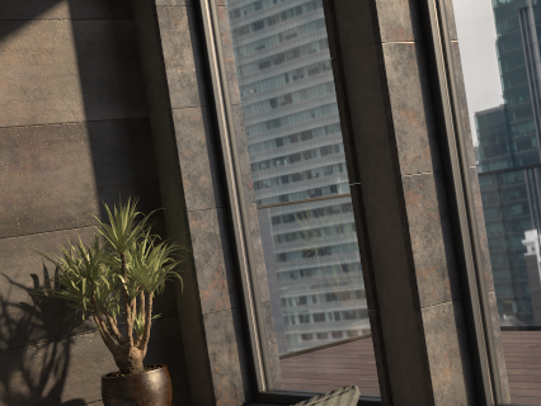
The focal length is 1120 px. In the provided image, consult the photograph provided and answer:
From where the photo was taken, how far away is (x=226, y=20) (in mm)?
6537

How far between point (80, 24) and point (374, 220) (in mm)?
2411

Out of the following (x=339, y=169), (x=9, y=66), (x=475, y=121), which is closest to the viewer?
(x=475, y=121)

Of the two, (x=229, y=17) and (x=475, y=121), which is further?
(x=229, y=17)

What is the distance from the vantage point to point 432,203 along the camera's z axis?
16.6 feet

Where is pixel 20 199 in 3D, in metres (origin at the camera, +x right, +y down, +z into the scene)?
(-1.36, -0.02, 6.38)

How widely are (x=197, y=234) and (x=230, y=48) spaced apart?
3.57 feet

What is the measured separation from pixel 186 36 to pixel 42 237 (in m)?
1.42

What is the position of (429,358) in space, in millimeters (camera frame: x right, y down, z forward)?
(714, 698, 4979)

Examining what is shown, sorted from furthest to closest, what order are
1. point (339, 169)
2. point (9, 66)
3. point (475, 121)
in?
point (9, 66) → point (339, 169) → point (475, 121)

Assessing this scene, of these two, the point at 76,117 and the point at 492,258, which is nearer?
the point at 492,258

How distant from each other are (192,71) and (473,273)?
236cm

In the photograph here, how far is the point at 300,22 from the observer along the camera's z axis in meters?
5.96

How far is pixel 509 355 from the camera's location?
4959 mm

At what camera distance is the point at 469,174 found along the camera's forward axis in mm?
5043

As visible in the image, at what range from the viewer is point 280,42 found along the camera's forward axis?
613 cm

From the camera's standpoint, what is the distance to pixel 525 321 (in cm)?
486

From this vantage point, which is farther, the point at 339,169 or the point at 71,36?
the point at 71,36

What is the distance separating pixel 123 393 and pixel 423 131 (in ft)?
7.31

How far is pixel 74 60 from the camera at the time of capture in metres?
6.63

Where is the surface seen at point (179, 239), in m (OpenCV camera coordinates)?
(-0.53, 0.21, 6.73)

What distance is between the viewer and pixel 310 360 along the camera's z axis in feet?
20.5

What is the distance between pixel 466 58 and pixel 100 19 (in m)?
2.61
